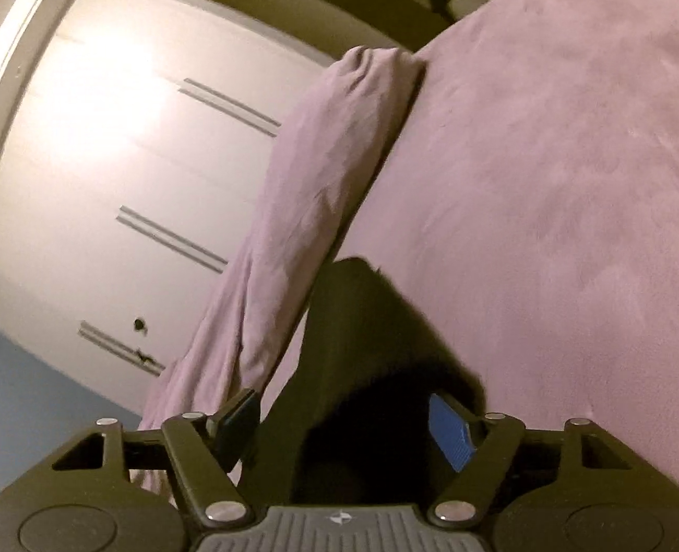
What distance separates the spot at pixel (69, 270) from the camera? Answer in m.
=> From the viewpoint of this photo, the spot at pixel (69, 270) is 1.98 m away.
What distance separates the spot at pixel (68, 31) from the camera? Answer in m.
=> From the viewpoint of this photo, the spot at pixel (68, 31) is 1.59 m away.
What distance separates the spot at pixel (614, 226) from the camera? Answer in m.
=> From the viewpoint of this photo, the spot at pixel (614, 226) is 0.11 m away.
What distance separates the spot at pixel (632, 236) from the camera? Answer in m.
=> From the viewpoint of this photo, the spot at pixel (632, 236) is 0.10 m away.
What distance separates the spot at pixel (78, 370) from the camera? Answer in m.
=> From the viewpoint of this photo, the spot at pixel (78, 370) is 2.15 m away.
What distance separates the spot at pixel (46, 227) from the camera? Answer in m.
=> From the viewpoint of this photo, the spot at pixel (46, 227) is 1.90 m away.
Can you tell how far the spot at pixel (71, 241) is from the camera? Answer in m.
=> The spot at pixel (71, 241) has a depth from the camera of 1.94 m.
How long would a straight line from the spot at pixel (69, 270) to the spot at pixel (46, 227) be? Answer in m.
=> The spot at pixel (46, 227) lies at a distance from the spot at pixel (69, 270) of about 0.32 m.
